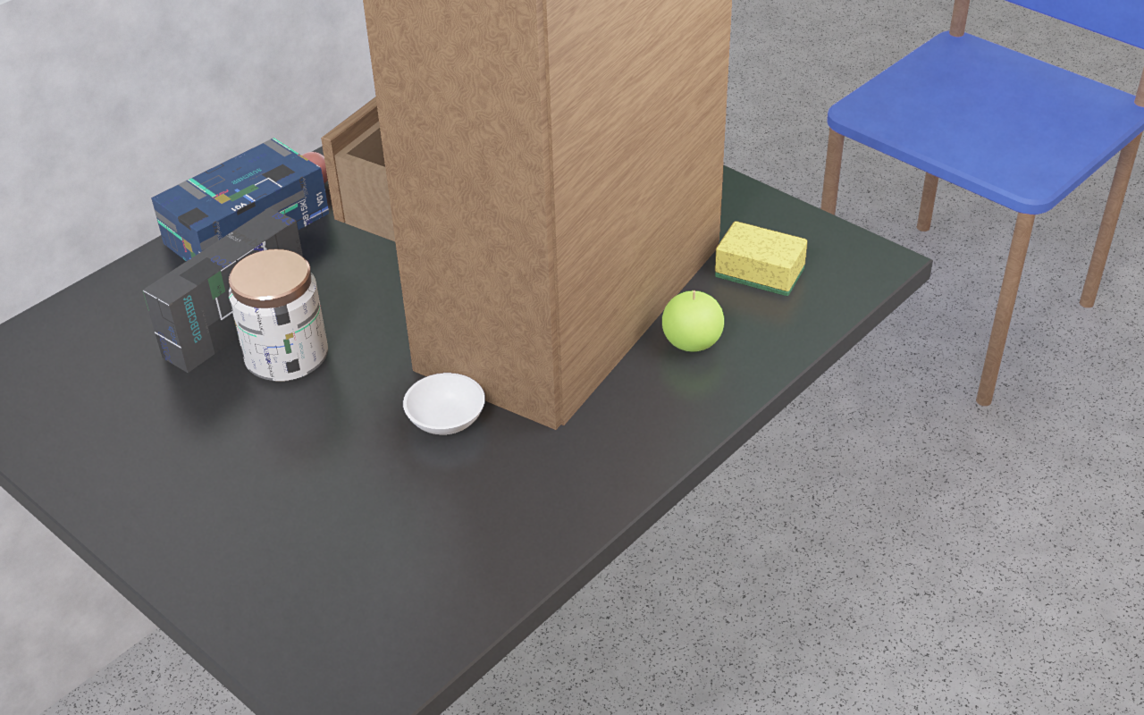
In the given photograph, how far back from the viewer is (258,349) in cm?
141.3

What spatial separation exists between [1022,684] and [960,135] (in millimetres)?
928

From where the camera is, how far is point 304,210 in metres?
1.631

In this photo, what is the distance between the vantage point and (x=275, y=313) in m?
1.381

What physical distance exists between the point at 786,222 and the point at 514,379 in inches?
17.00

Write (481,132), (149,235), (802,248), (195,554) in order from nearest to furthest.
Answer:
1. (481,132)
2. (195,554)
3. (802,248)
4. (149,235)

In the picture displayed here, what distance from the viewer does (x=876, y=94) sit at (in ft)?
8.388

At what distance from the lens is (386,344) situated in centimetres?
148.4

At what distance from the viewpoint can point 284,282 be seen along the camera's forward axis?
1387mm

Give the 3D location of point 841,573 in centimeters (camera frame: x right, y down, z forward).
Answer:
(44.1, 35.3, 232.2)

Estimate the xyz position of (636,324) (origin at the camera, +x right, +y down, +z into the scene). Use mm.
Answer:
(67, -34, 1462)

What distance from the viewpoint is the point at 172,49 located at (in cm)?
180.6

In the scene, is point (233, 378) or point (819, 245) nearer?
point (233, 378)

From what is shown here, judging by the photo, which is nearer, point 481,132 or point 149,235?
point 481,132

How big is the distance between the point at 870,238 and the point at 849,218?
4.864 feet

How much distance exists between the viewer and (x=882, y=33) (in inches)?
143.40

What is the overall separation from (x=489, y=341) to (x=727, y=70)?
0.375m
